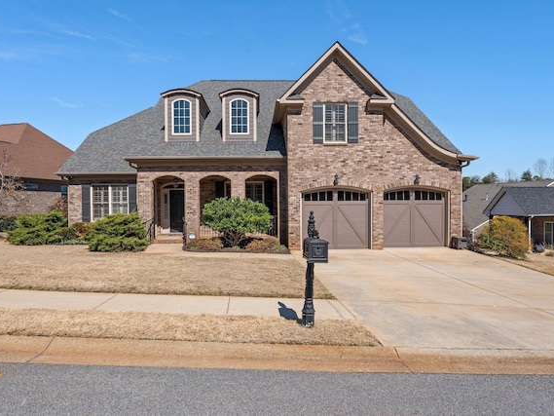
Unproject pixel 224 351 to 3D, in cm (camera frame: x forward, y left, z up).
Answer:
(449, 71, -192)

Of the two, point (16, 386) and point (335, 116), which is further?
point (335, 116)

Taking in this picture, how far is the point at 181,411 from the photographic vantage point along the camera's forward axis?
3.23 meters

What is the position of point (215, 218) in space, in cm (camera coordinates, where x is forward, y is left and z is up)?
(1430, 263, -45)

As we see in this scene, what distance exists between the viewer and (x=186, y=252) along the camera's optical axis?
13.7 m

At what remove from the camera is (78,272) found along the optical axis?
29.7ft

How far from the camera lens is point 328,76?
1501cm

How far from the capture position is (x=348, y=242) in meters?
15.5

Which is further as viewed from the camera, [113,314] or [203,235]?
[203,235]

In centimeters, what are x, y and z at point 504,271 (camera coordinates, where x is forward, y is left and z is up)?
(1125, -747, -208)

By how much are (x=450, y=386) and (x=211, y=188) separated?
610 inches

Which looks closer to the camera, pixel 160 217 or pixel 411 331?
pixel 411 331

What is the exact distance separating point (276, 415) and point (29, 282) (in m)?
7.31

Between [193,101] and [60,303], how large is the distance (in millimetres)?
12932

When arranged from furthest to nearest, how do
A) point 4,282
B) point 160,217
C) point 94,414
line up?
point 160,217 → point 4,282 → point 94,414

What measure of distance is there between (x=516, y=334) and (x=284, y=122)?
1294 cm

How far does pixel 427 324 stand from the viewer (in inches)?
226

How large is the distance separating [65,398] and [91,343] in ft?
4.11

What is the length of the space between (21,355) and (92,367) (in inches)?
43.3

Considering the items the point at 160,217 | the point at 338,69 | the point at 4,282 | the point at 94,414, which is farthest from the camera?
the point at 160,217

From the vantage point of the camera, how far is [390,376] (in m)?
4.07

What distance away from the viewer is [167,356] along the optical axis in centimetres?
432

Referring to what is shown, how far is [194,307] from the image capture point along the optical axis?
6.23 meters
